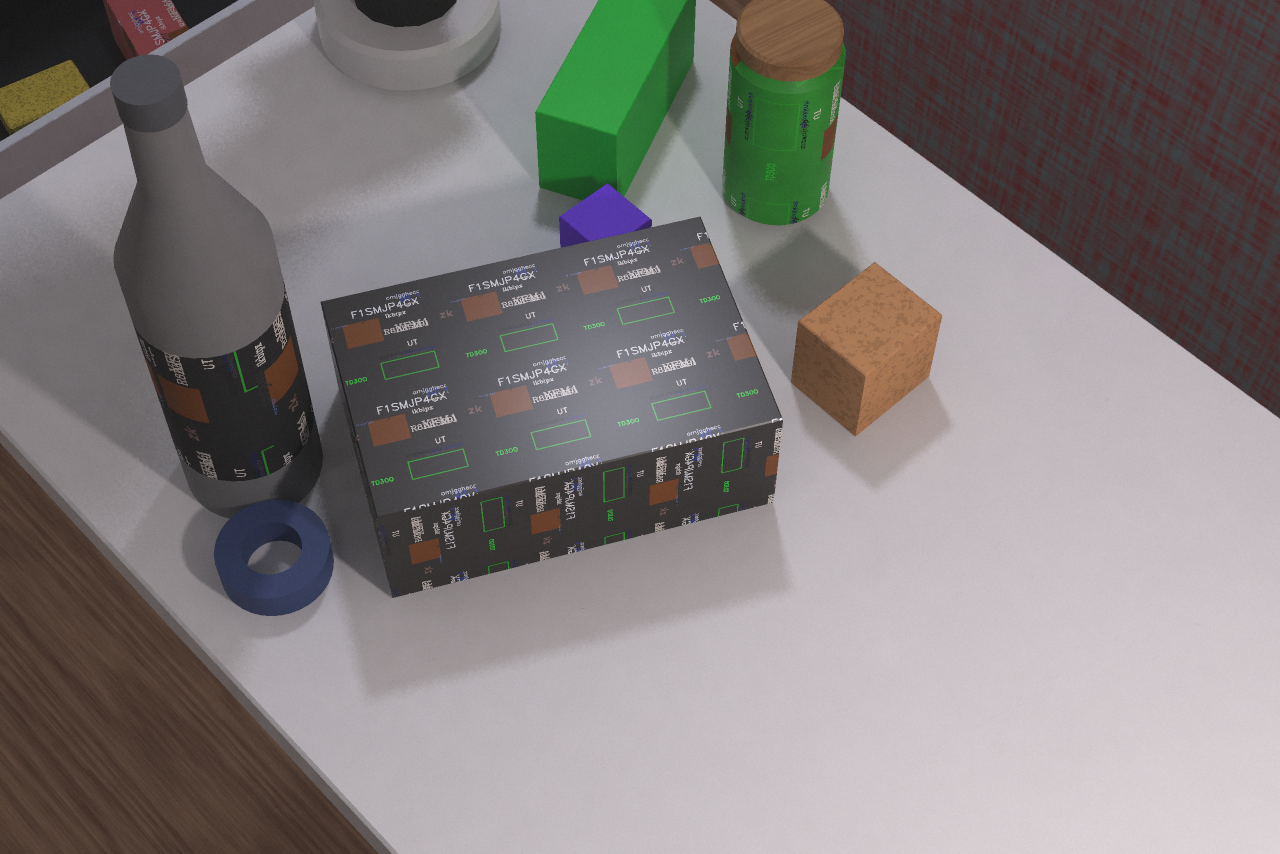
Q: The block @ <613, 94> is how far from the bottle @ <209, 308>?
A: Roughly 33.4 cm
Q: If I'm looking through this camera, how far away is the bottle @ <209, 308>?
A: Roughly 92.6 cm
Q: Depth to the box @ <552, 404>, please.
A: Roughly 102.3 cm
Q: Between the surface at <996, 306> and the box @ <552, 404>, what's the distance?
A: Roughly 29.7 cm
Q: What depth does the camera see the block @ <613, 94> at?
A: Roughly 116.5 cm
